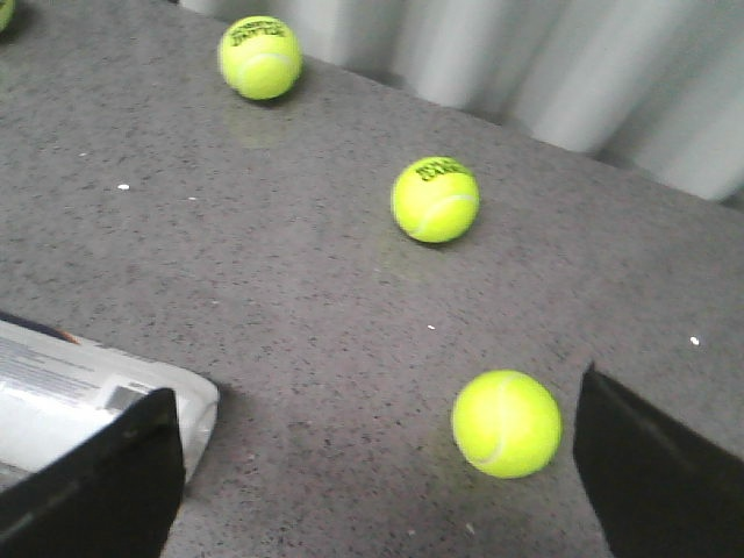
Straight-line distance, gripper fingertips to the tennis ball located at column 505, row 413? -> about 251 mm
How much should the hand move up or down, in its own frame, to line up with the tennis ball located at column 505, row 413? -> 135 mm down
